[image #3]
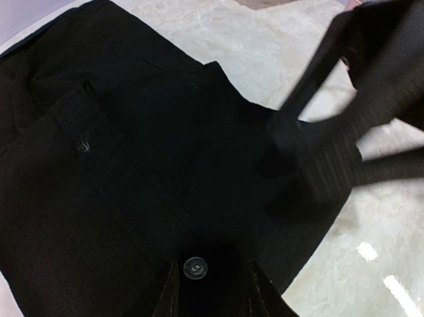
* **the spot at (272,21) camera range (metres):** 0.29
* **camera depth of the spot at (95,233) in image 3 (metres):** 0.12
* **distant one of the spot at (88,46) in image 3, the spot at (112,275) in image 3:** spot at (88,46) in image 3
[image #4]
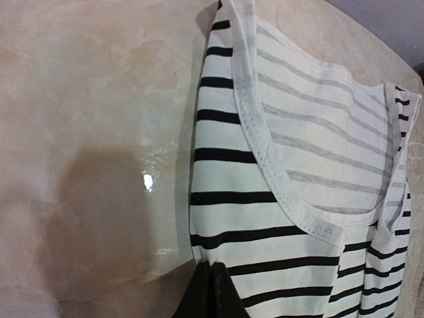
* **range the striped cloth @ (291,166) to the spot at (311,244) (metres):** 0.05
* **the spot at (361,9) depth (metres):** 0.20
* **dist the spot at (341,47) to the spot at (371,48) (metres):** 0.08
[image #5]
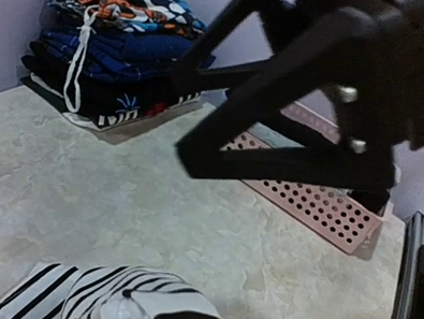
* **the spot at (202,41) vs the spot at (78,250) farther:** spot at (78,250)
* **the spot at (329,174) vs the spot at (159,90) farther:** spot at (159,90)
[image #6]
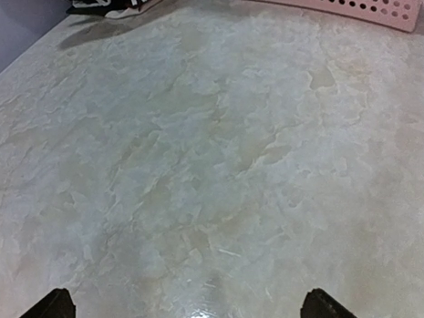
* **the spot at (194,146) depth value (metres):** 0.28
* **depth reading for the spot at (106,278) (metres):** 0.22
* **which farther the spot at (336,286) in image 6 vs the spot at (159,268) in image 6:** spot at (159,268) in image 6
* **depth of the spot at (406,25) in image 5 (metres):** 0.10
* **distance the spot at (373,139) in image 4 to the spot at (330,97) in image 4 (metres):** 0.07
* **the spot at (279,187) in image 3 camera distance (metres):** 0.17
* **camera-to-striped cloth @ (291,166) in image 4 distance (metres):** 0.11
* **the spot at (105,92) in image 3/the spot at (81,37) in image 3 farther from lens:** spot at (81,37) in image 3
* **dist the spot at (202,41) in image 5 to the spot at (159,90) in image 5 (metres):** 0.40
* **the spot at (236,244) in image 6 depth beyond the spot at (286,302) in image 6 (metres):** 0.03
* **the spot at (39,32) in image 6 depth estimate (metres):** 0.51
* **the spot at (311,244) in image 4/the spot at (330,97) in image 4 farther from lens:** spot at (330,97) in image 4
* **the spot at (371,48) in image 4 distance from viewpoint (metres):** 0.20
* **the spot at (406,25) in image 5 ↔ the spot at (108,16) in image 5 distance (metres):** 0.49
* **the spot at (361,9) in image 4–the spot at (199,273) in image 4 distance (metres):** 0.33
